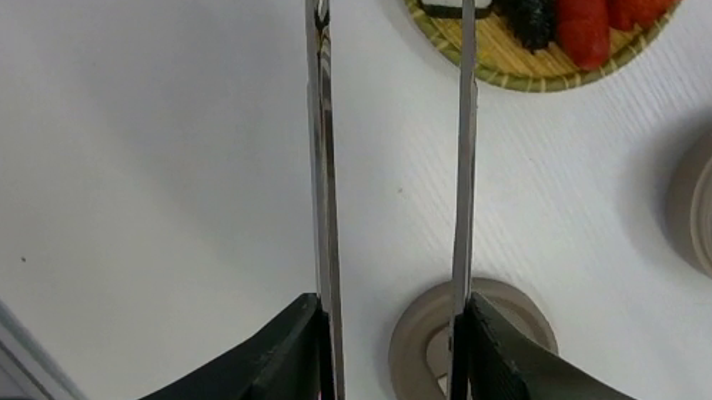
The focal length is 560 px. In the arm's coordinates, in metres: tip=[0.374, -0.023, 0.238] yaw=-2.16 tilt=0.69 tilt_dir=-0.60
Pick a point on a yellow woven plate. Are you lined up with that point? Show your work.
Yellow woven plate: at (551, 77)
Spot straight below the gripper: (392, 204)
Offset right in the image ≈ 0.096 m
Offset up in the image ≈ 0.078 m
Image right, in the arm's axes = (cos(yaw), sin(yaw)) = (cos(-2.16), sin(-2.16)) = (-0.556, -0.831)
Image up, in the arm's axes = (-sin(yaw), cos(yaw)) = (0.831, -0.556)
Move = offset right × image right + offset up × image up = 0.096 × (-0.556, -0.831) + 0.078 × (0.831, -0.556) = (0.011, -0.123) m
New position = tip + move = (0.374, -0.023) + (0.011, -0.123) = (0.385, -0.146) m
Length of the move = √(0.011² + (-0.123)²) = 0.123 m
Lined up (within 0.02 m)? 0.123 ≥ 0.02, so no
